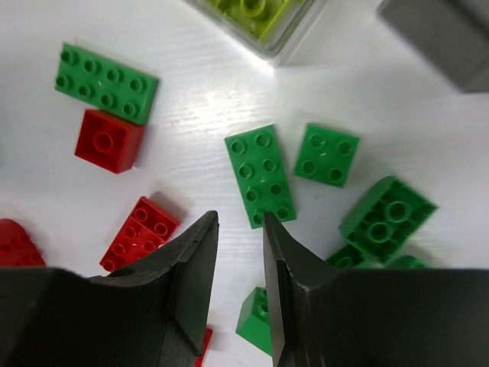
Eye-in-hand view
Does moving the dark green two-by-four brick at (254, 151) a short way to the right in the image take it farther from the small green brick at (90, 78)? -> yes
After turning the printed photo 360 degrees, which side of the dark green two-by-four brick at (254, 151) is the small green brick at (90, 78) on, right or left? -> left
